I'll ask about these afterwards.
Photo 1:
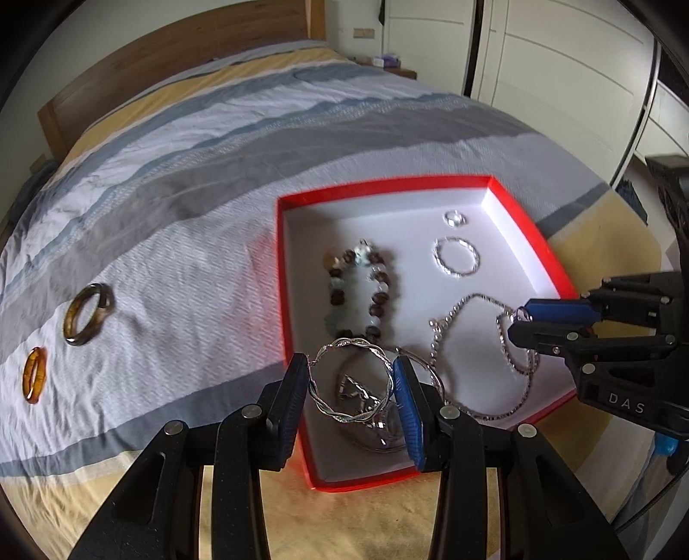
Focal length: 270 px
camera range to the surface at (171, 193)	268 mm.
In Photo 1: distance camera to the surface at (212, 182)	275 mm.
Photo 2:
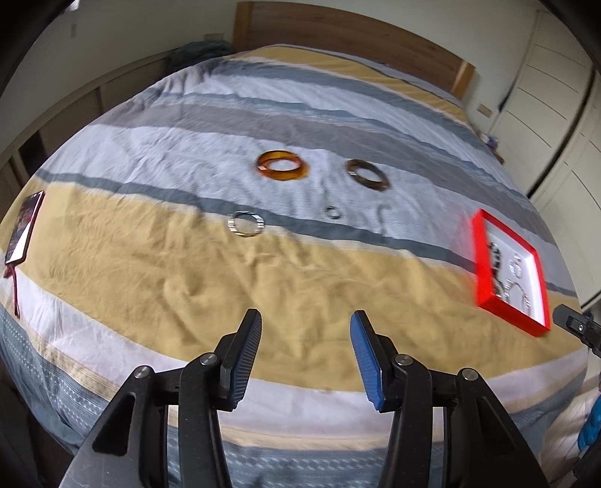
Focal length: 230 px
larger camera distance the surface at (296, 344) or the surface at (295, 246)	The surface at (295, 246).
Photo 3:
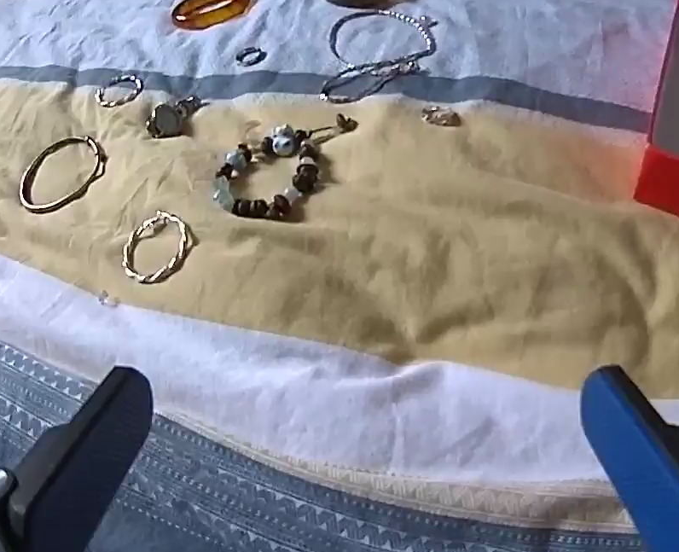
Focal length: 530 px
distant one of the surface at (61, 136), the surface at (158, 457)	The surface at (61, 136).
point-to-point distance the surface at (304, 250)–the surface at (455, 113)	126 mm.
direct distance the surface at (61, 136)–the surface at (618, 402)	392 mm.
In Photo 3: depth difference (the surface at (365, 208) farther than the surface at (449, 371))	53 mm.
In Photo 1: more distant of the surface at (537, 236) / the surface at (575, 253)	The surface at (575, 253).
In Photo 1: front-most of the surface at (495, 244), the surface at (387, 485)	The surface at (387, 485).
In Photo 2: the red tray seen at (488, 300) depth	250 mm.
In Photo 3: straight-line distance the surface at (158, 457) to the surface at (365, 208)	150 mm.
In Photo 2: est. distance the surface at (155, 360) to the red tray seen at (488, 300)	405 mm.
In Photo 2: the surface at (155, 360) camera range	157 mm.
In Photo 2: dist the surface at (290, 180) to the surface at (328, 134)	204 mm.
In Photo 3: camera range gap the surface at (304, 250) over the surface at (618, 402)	159 mm.
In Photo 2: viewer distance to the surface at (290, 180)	324 mm.
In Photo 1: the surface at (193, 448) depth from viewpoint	61 mm.
